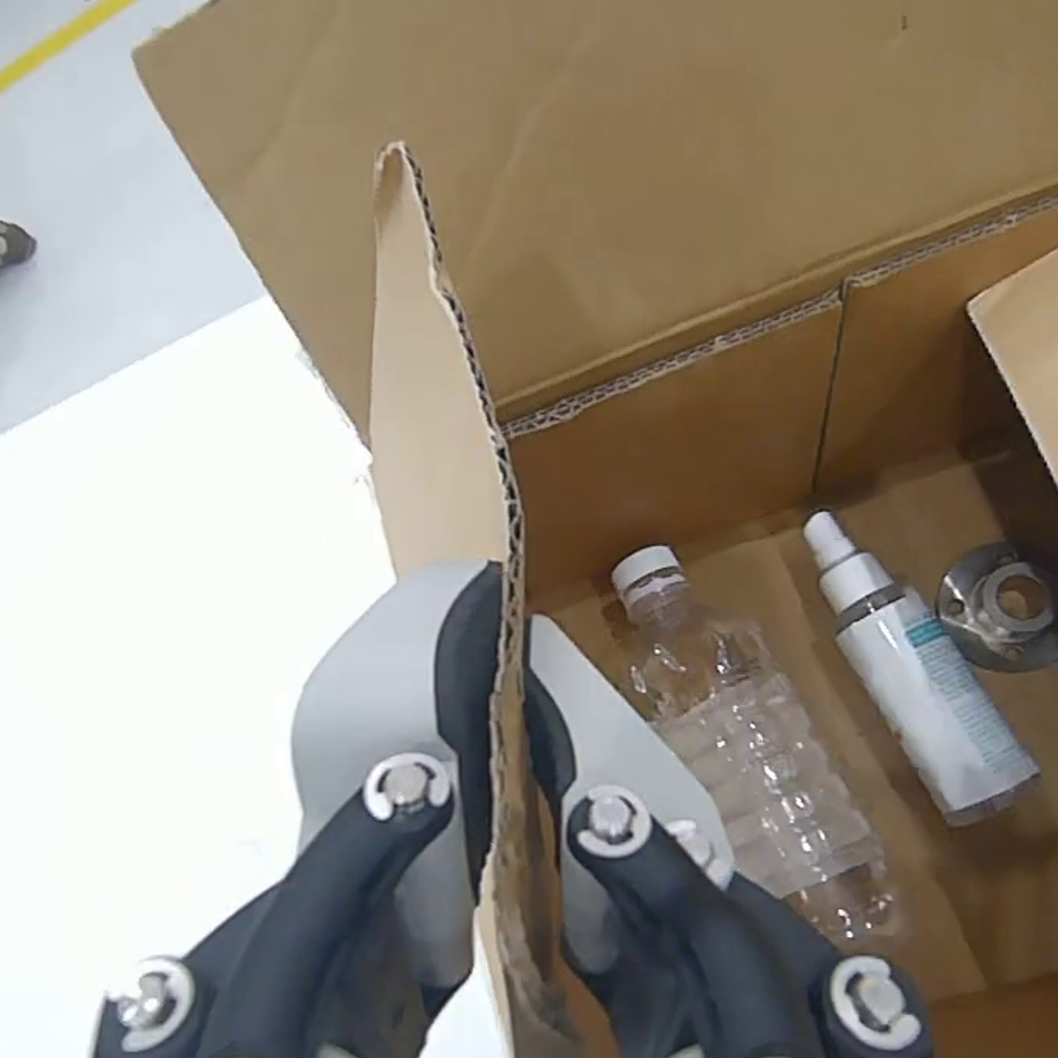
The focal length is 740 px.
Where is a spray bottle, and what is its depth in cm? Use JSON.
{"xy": [927, 698], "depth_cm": 28.6}
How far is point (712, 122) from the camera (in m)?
0.18
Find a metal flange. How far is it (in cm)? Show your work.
Pixel: (1004, 607)
Edge pixels: (966, 554), (1037, 670)
Size in the image = sqrt((1037 - 966)**2 + (670 - 554)**2) = 136 px
Actual size ~ 5.8 cm
Distance from the camera = focal length * actual size / size in the image = 740 * 5.8 / 136 = 31.6 cm
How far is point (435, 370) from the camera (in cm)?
13.4
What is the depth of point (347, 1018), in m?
0.07
